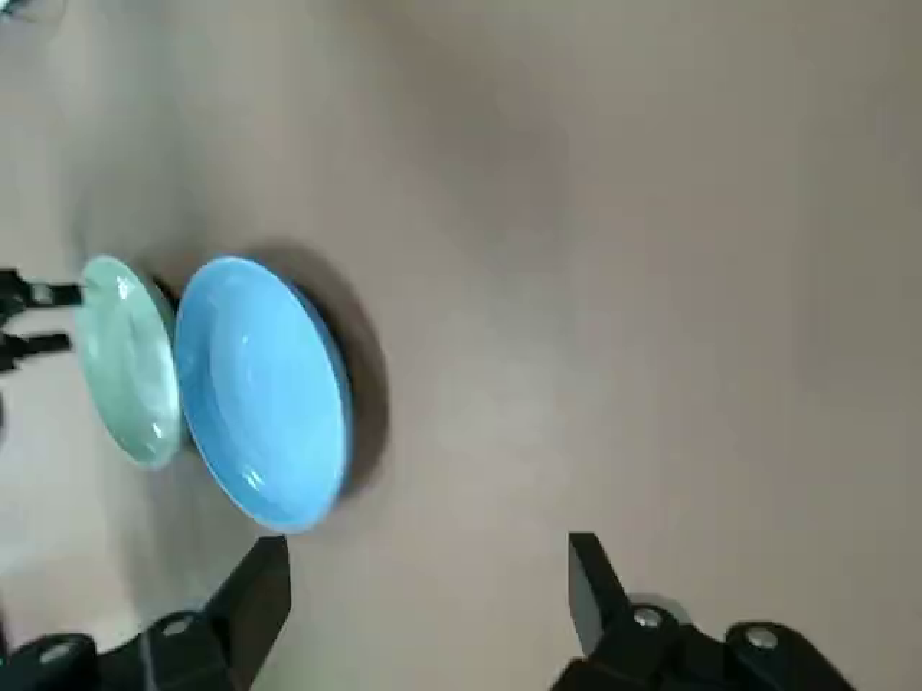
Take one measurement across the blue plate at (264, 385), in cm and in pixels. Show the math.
Physical size ≈ 19.2 cm
Opposite edges: (228, 257), (302, 529)
Size in the image = √((302 − 228)² + (529 − 257)²) = 282 px
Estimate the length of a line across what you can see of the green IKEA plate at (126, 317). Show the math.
Physical size ≈ 18.2 cm
Opposite edges: (118, 260), (138, 464)
Size in the image = √((138 − 118)² + (464 − 260)²) = 205 px
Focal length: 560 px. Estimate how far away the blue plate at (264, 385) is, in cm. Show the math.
Distance from the camera = focal length × physical size ÷ size in the image = 560 × 19.2 ÷ 282 = 38.1 cm
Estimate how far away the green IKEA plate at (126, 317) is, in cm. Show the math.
Distance from the camera = focal length × physical size ÷ size in the image = 560 × 18.2 ÷ 205 = 49.7 cm
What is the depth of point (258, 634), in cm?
12.1
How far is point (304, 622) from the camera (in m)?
0.450
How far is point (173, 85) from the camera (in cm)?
41.3
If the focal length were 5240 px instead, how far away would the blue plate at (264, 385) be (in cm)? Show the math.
Distance from the camera = focal length × physical size ÷ size in the image = 5240 × 19.2 ÷ 282 = 356.8 cm
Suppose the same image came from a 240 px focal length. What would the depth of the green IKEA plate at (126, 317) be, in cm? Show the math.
Distance from the camera = focal length × physical size ÷ size in the image = 240 × 18.2 ÷ 205 = 21.3 cm
